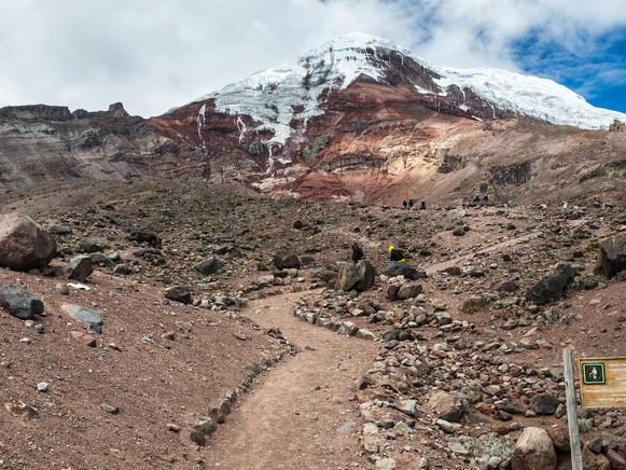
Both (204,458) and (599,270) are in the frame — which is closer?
(204,458)

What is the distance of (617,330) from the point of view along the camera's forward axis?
1335cm

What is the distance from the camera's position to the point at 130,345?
40.0ft

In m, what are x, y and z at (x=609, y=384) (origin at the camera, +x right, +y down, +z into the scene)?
(3.90, 1.97, 7.78)

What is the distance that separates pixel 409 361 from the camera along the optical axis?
13775 millimetres

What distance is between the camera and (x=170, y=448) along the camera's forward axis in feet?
29.8

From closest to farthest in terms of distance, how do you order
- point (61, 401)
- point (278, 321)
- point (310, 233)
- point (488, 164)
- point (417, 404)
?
point (61, 401)
point (417, 404)
point (278, 321)
point (310, 233)
point (488, 164)

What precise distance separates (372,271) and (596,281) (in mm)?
8923

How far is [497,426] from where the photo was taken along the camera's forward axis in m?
10.4

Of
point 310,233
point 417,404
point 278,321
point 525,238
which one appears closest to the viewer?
point 417,404

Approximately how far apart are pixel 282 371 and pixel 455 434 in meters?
5.32

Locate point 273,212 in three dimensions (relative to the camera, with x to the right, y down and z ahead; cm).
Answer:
(-271, -146, 4169)

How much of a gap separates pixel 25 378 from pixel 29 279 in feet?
16.4

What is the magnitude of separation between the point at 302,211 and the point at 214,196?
302 inches

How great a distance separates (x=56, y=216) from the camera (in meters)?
35.7

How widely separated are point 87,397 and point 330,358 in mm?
7238

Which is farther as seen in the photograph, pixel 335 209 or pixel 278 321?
pixel 335 209

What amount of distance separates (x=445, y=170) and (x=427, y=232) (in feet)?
123

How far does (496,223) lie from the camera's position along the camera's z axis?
30.2 metres

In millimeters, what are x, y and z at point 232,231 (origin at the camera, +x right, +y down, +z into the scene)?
(-4818, -180, 36400)

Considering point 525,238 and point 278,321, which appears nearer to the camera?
point 278,321

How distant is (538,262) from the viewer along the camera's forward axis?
20174 mm

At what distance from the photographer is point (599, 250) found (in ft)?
56.3
